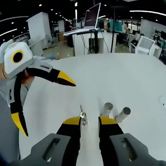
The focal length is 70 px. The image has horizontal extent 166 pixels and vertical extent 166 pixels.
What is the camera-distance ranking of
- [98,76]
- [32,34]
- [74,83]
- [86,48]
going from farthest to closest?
1. [32,34]
2. [86,48]
3. [98,76]
4. [74,83]

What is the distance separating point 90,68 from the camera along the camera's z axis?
14.19 inches

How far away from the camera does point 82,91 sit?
0.854 feet

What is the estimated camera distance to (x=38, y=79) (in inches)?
13.53

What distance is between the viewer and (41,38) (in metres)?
2.623

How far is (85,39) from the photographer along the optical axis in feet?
5.341

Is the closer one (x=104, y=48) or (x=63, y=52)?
(x=104, y=48)

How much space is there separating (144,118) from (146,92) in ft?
0.410

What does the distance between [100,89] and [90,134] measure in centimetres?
16.2

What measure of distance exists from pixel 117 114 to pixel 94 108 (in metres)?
0.070

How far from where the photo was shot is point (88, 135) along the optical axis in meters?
0.153

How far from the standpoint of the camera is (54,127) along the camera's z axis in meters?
0.172

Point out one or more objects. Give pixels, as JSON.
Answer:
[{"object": "monitor", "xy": [92, 15]}]

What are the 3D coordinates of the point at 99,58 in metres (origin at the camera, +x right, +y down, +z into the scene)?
(0.101, -0.157, 0.438)

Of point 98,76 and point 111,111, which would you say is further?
point 98,76

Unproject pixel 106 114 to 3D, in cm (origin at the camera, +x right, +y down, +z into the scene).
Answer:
(5.4, 7.2, 15.4)

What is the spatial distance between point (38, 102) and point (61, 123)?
0.128m

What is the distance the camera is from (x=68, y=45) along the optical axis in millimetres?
3057
